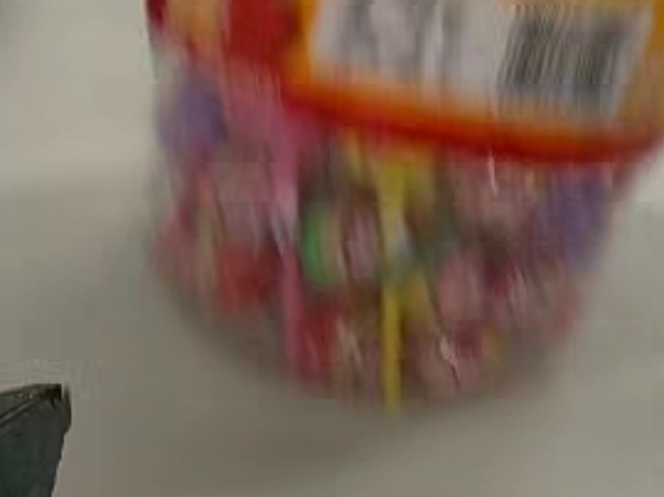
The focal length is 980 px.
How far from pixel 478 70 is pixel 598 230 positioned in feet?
0.195

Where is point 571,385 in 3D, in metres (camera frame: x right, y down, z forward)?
(0.062, 0.035, 0.248)

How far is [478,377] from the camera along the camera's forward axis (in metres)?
0.237

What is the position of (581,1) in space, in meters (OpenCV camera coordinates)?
(0.045, -0.044, 0.179)

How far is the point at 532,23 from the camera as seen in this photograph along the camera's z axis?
7.15 inches

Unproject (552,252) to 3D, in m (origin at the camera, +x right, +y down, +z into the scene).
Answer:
(0.049, 0.001, 0.220)

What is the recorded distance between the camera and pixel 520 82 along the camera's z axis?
0.188 m

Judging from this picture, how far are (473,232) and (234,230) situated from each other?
0.056m

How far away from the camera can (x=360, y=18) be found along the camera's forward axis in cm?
18.7

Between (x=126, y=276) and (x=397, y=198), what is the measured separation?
3.28 inches

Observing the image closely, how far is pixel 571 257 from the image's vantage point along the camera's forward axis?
0.740ft

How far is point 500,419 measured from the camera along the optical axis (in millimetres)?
232

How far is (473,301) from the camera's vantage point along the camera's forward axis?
0.222 m

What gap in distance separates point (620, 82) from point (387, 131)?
46 millimetres

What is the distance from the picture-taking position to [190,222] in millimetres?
239

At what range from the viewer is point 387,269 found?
217mm
